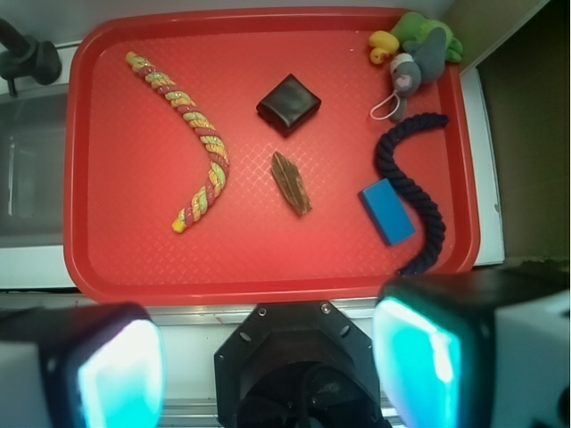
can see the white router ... no
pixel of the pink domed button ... pink domed button not visible
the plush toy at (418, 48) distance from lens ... 28.0 cm
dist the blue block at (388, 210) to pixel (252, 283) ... 15.0 cm
